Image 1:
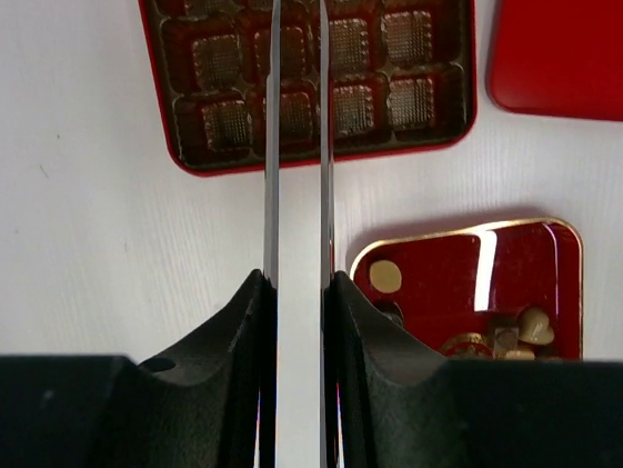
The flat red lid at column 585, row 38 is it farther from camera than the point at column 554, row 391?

yes

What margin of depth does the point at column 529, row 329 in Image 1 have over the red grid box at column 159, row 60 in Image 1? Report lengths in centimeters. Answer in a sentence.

That's about 9.1 cm.

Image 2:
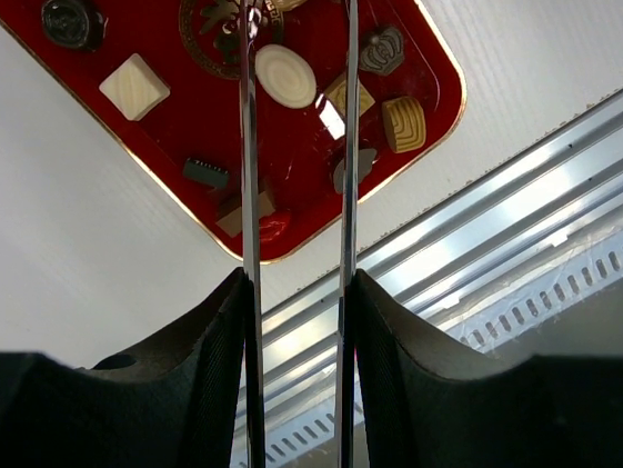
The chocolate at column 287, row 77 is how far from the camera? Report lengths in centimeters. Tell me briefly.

23.0 cm or so.

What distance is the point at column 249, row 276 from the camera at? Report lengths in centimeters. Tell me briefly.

Maybe 13.8 cm.

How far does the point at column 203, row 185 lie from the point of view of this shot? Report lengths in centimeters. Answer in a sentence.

The camera is 26.0 cm from the point at column 203, row 185.

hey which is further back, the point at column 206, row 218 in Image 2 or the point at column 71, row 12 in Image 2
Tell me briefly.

Farther: the point at column 206, row 218 in Image 2

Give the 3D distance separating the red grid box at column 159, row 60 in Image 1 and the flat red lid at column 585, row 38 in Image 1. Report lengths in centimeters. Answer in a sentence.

They're about 27.4 cm apart.

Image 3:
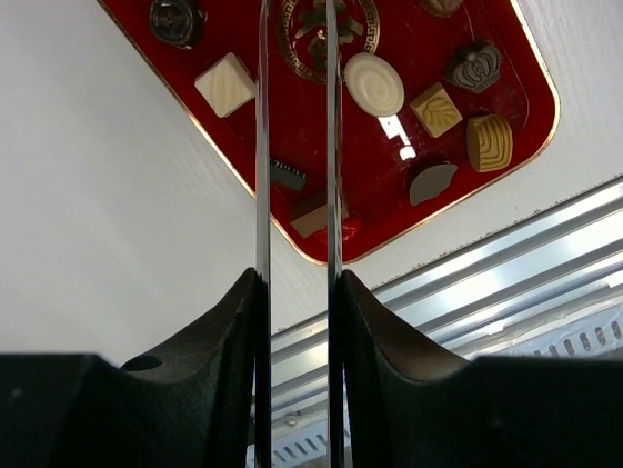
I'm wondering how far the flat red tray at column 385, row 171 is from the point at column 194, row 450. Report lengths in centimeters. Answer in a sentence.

That's roughly 22.4 cm.

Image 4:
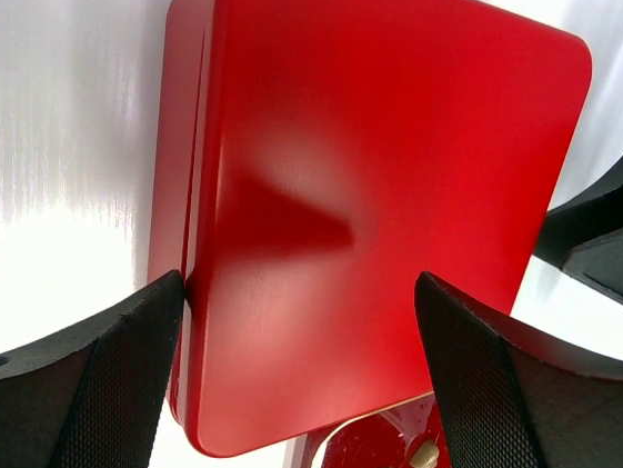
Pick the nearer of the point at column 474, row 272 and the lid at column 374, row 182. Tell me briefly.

Should be the lid at column 374, row 182.

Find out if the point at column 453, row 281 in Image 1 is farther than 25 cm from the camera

yes

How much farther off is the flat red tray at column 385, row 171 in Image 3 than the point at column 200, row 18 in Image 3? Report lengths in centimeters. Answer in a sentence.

I'd say 3.9 cm.

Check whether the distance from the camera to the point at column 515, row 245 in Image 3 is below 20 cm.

no

